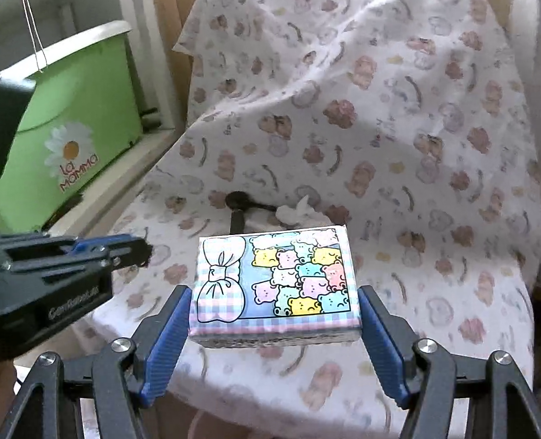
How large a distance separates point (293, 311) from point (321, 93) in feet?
0.76

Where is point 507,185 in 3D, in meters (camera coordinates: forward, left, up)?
(0.239, -0.278, 0.039)

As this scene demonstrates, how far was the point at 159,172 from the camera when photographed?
1.288ft

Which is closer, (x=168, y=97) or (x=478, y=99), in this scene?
(x=478, y=99)

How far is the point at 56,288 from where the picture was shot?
0.09 m

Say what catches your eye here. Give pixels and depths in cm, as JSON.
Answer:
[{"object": "tissue pack", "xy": [274, 284], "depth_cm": 11.3}]

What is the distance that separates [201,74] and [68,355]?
586 mm

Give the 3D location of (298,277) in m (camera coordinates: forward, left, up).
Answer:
(0.114, -0.012, -0.024)

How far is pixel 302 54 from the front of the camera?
33.0 centimetres

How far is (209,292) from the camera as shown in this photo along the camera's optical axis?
0.375 feet

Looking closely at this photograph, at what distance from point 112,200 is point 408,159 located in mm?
491

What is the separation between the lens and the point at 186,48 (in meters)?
0.45

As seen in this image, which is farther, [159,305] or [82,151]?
[82,151]

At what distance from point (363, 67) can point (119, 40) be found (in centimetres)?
45.8

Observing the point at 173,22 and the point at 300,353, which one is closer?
the point at 300,353

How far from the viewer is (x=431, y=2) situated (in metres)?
0.24

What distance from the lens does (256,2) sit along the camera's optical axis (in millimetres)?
331

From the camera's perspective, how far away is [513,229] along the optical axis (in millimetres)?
247
